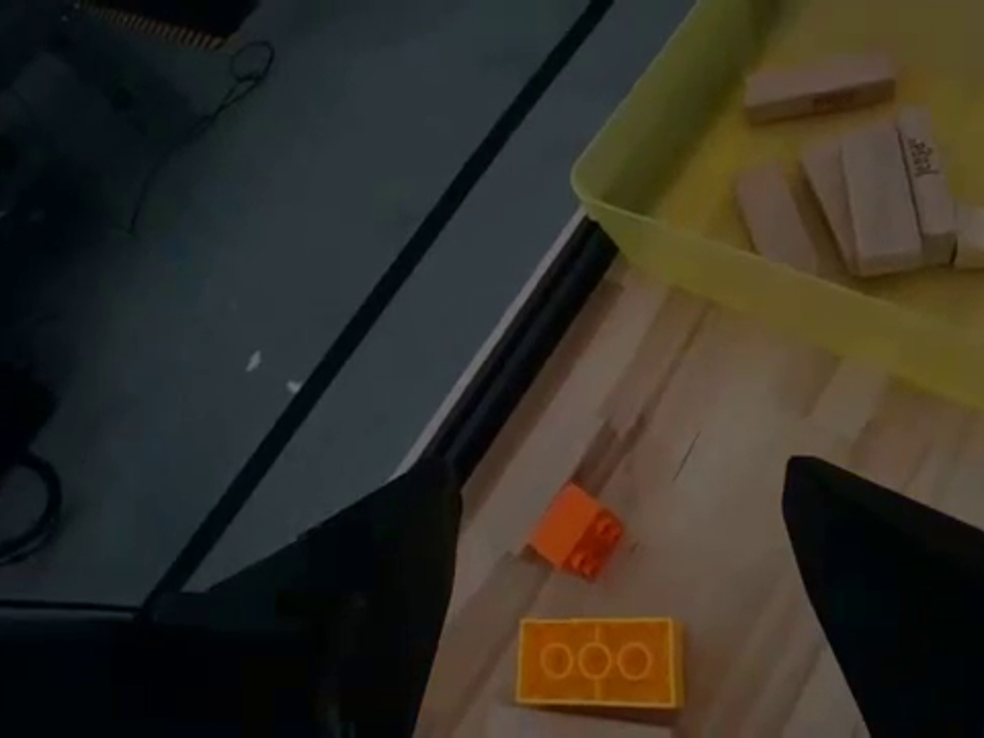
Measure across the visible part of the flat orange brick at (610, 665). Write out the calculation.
True size ≈ 6.7 cm
Edges: (517, 665), (683, 665)
Apparent size = 683 − 517 = 166 px
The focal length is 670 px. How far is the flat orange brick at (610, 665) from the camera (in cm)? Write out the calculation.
Distance from the camera = focal length × true size / apparent size = 670 × 6.7 / 166 = 27.0 cm
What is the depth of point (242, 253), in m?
1.922
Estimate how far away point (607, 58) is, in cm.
173.7
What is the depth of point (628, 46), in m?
1.730
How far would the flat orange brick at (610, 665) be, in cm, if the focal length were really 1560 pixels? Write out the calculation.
Distance from the camera = focal length × true size / apparent size = 1560 × 6.7 / 166 = 63.0 cm
